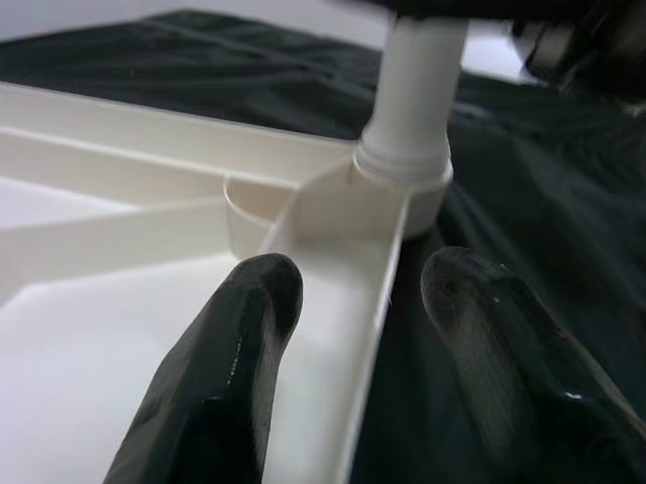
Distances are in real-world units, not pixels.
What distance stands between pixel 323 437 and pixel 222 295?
0.280 ft

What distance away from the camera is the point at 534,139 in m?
0.368

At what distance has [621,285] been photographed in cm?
22.3

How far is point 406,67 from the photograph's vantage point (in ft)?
0.630

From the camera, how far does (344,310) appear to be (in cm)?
18.9

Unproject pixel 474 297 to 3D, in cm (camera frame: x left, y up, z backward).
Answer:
(-2.7, -1.0, -7.6)

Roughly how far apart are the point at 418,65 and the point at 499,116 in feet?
0.847

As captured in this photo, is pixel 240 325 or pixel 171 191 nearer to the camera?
pixel 240 325

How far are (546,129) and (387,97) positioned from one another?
258 millimetres

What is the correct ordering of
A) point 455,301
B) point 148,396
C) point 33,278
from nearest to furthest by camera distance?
point 148,396
point 455,301
point 33,278

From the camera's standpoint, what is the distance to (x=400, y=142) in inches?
8.33

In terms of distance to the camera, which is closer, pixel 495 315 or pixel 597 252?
pixel 495 315

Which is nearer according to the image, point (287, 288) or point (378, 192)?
point (287, 288)

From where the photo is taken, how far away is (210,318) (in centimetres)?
6.8

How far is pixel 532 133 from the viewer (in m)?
0.378

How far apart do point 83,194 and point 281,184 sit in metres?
0.120

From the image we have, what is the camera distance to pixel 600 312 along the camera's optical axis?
0.683 ft

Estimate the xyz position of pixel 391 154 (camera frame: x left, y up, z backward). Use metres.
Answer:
(-0.034, 0.046, -0.215)

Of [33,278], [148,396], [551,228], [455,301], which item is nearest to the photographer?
[148,396]

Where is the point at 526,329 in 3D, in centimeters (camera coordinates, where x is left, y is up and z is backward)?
(-3.2, -1.3, -6.5)

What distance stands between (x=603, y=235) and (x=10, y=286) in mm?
328

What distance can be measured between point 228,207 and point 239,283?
0.134 m

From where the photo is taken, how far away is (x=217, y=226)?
210mm
